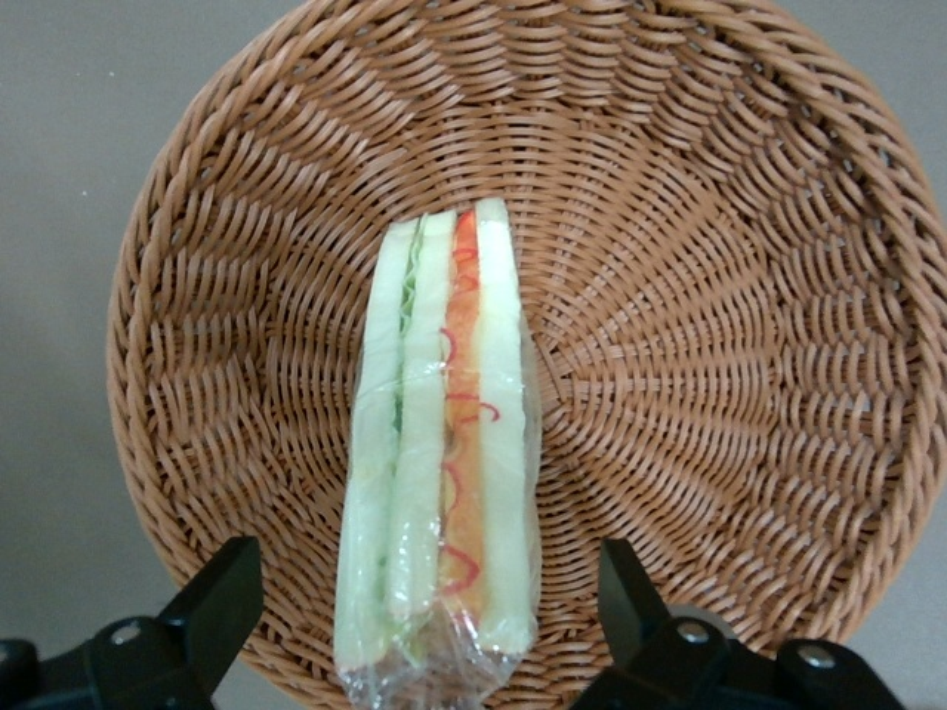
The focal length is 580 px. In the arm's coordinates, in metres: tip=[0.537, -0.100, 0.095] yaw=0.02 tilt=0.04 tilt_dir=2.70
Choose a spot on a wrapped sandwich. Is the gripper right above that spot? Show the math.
Wrapped sandwich: at (440, 460)
Going straight down, the gripper lands at: (435, 546)
Error right in the image ≈ 0.003 m
Error up in the image ≈ 0.028 m
Image right, in the arm's axes = (cos(yaw), sin(yaw)) = (cos(0.02), sin(0.02)) = (1.000, 0.020)
Image up, in the arm's axes = (-sin(yaw), cos(yaw)) = (-0.020, 1.000)
Move = error right · image right + error up · image up = 0.003 · (1.000, 0.020) + 0.028 · (-0.020, 1.000) = (0.002, 0.028) m
New position = tip + move = (0.537, -0.100) + (0.002, 0.028) = (0.539, -0.072) m
Length of the move = √(0.002² + 0.028²) = 0.028 m
Lined up (within 0.02 m)? 0.028 ≥ 0.02, so no
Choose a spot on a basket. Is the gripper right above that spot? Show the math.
Basket: at (710, 296)
Going straight down, the gripper lands at: (435, 546)
Error right in the image ≈ 0.102 m
Error up in the image ≈ 0.067 m
Image right, in the arm's axes = (cos(yaw), sin(yaw)) = (cos(0.02), sin(0.02)) = (1.000, 0.020)
Image up, in the arm's axes = (-sin(yaw), cos(yaw)) = (-0.020, 1.000)
Move = error right · image right + error up · image up = 0.102 · (1.000, 0.020) + 0.067 · (-0.020, 1.000) = (0.101, 0.069) m
New position = tip + move = (0.537, -0.100) + (0.101, 0.069) = (0.638, -0.031) m
Length of the move = √(0.101² + 0.069²) = 0.122 m
Lined up (within 0.02 m)? 0.122 ≥ 0.02, so no
